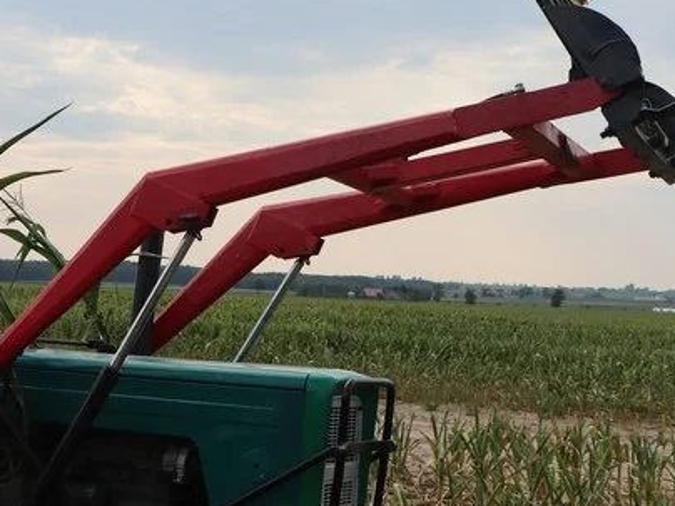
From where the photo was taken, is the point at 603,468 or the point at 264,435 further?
the point at 603,468

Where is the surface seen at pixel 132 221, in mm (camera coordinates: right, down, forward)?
(-624, -97, 4213)

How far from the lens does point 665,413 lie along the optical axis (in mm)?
14699

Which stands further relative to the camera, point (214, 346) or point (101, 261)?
point (214, 346)

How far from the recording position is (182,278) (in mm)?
4527

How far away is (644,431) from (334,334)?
7.09 m

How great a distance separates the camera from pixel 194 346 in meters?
18.3

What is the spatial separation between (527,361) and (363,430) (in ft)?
43.0

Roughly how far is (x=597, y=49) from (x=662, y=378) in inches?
525

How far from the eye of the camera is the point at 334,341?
1939cm

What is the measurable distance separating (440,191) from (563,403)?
1043 centimetres

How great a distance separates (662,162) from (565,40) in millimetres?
411

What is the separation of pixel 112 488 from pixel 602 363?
43.5 ft

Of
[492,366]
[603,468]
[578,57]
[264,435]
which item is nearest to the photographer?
[578,57]

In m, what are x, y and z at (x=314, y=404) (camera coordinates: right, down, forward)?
(-0.07, 0.48, 4.42)

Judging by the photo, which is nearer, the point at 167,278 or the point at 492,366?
the point at 167,278

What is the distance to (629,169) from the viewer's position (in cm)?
405

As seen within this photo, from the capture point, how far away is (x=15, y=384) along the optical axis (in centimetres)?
463

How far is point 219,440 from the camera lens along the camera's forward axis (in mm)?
4515

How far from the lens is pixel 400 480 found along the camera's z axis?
6.68m

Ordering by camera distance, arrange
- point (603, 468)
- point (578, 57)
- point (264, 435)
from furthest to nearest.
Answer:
1. point (603, 468)
2. point (264, 435)
3. point (578, 57)

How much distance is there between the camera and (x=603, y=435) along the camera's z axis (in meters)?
7.51

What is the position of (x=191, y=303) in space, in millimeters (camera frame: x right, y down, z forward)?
(-495, 170, 4697)
